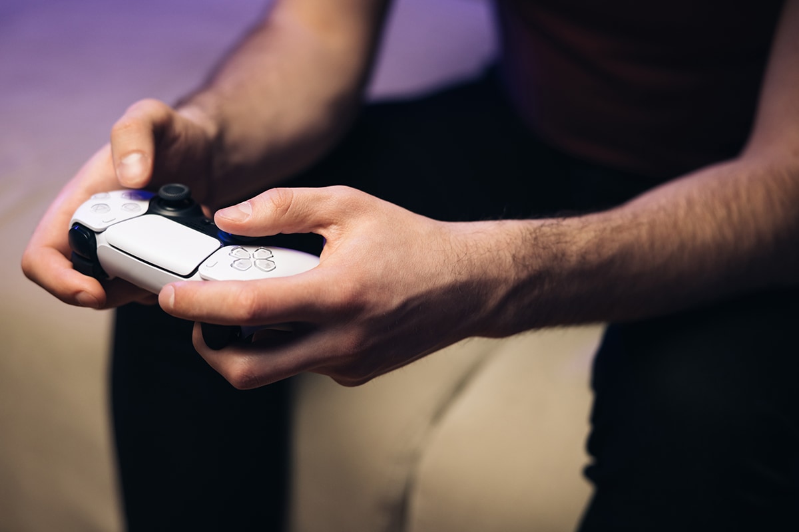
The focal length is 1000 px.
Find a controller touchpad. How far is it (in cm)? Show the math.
Location: (162, 243)
Edge pixels: (105, 231), (212, 252)
Size in the image = sqrt((212 - 105)^2 + (252 - 231)^2) = 109 px
Actual size: about 5.2 cm
Distance = focal length * actual size / size in the image = 1000 * 5.2 / 109 = 47.7 cm
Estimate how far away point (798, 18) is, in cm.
62.3
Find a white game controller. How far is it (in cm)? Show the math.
Location: (169, 242)
Edge pixels: (71, 227), (315, 266)
Size in the image = sqrt((315 - 71)^2 + (266 - 227)^2) = 247 px
Actual size: about 12.0 cm
Distance = focal length * actual size / size in the image = 1000 * 12.0 / 247 = 48.6 cm
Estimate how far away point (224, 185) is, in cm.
64.1
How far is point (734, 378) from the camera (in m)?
0.556
